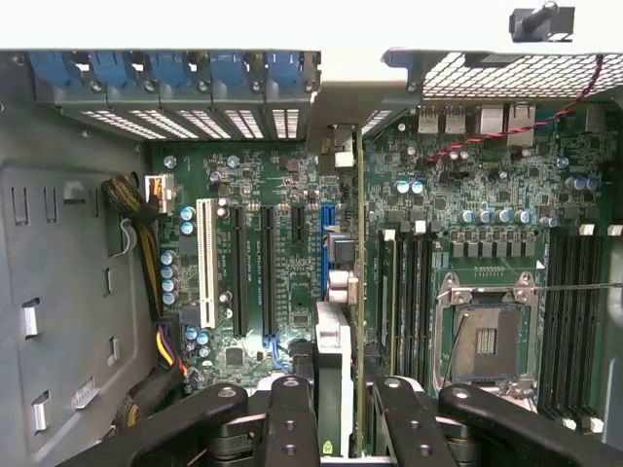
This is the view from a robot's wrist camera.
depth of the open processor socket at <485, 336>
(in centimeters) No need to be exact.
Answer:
28 cm
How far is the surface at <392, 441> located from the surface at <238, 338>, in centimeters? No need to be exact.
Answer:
20 cm
